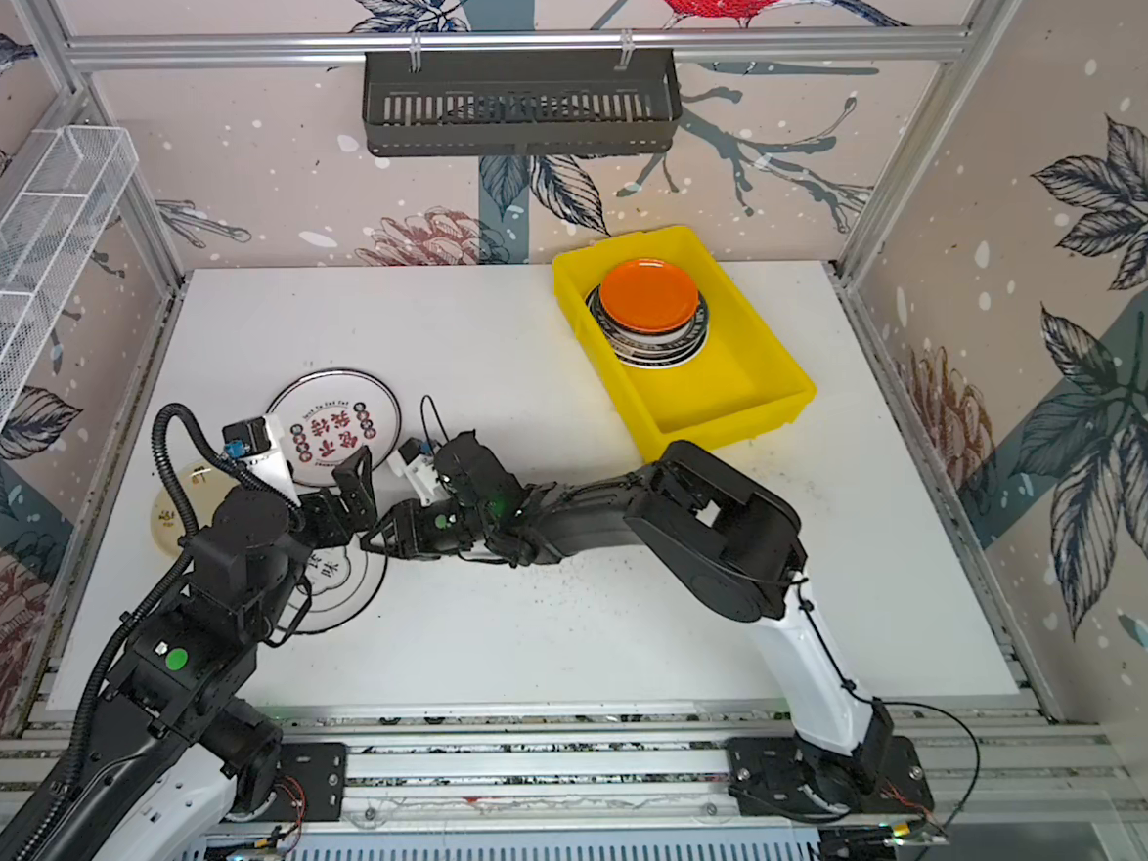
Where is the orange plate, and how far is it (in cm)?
(642, 297), 112.8 cm
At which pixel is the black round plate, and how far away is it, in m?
(682, 343), 1.085 m
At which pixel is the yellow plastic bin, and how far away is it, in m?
(744, 381), 1.103 m
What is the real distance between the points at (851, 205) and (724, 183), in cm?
23.1
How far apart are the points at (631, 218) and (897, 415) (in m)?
0.513
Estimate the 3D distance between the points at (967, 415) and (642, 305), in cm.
46.6
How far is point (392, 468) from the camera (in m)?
0.905
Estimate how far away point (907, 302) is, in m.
1.125
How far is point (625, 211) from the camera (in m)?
1.221
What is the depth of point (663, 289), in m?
1.127
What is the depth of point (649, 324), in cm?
110.3
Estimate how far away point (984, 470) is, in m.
0.958
